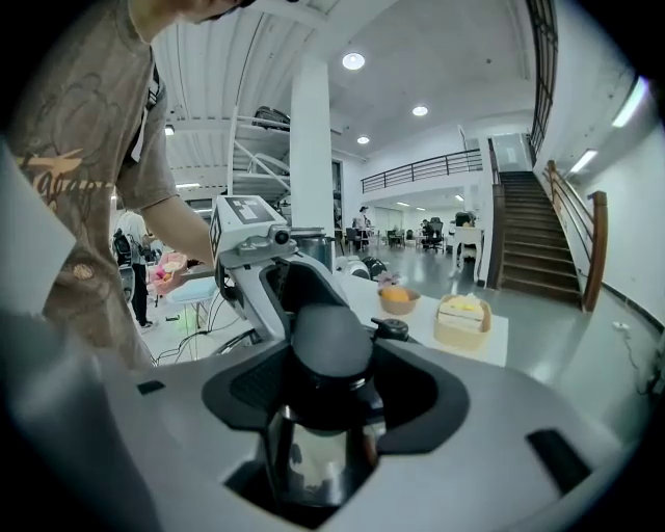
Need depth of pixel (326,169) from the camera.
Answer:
104.1 centimetres
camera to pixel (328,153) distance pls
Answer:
102.6 centimetres
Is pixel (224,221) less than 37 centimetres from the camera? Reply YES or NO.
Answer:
YES
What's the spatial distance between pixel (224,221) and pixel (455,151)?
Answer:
729.8 centimetres
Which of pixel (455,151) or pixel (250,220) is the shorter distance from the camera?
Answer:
pixel (250,220)
